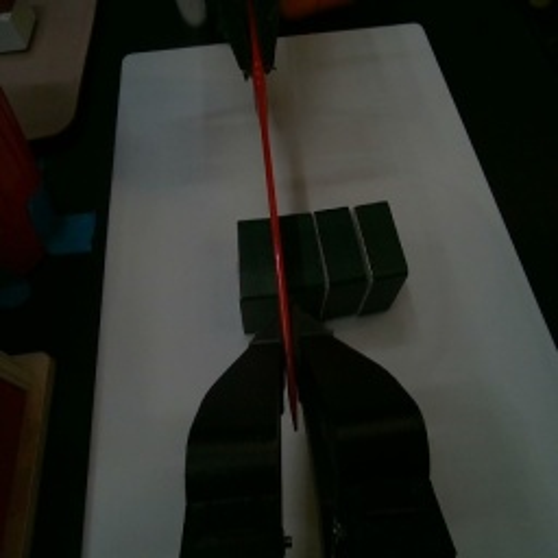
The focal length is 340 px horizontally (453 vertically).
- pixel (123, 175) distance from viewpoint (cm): 23.4
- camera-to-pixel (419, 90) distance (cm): 26.6
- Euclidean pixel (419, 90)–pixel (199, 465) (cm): 27.3
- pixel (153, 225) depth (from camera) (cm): 22.3
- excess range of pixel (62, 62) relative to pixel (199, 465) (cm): 19.4
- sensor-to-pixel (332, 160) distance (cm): 24.2
